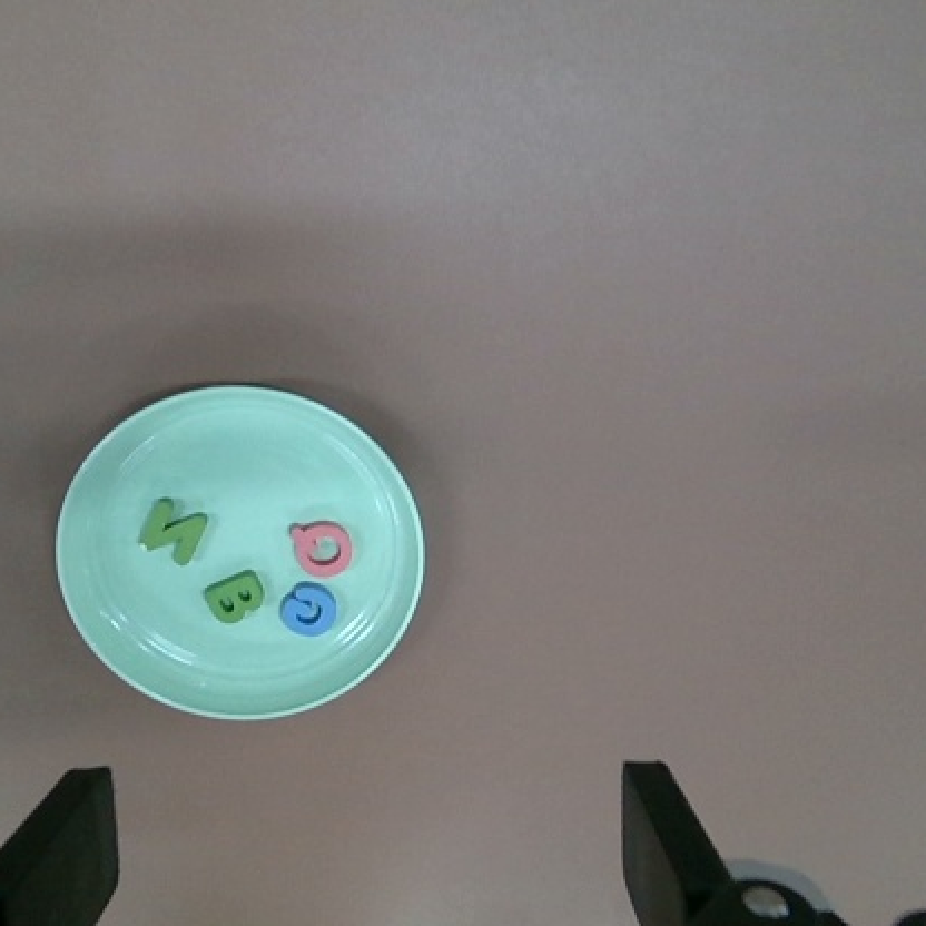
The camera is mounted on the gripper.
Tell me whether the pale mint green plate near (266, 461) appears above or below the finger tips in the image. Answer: above
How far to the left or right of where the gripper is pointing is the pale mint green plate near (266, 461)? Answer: left by 74 mm
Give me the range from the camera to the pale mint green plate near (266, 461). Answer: about 476 mm
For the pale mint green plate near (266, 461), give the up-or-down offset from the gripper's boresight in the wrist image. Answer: up by 26 mm
